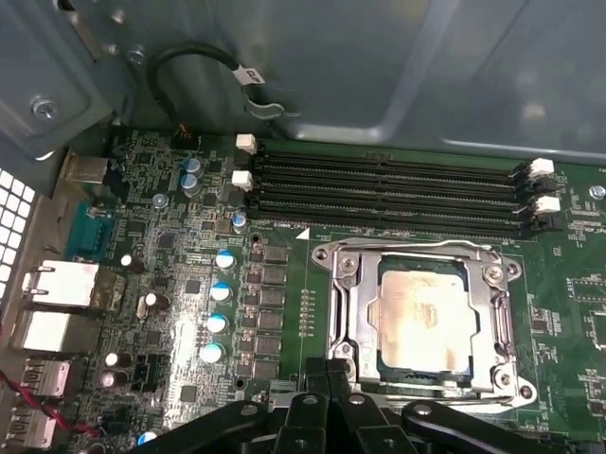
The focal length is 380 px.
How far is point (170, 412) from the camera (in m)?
0.157
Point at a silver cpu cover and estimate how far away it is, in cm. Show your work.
Location: (426, 322)
Edges: (329, 324), (511, 327)
Size in the image = sqrt((511 - 329)**2 + (327 - 324)**2) = 182 px
True size ~ 8.2 cm
Depth = focal length * true size / size in the image = 380 * 8.2 / 182 = 17.1 cm
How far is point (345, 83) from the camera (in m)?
0.167
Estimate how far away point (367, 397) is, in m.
0.114
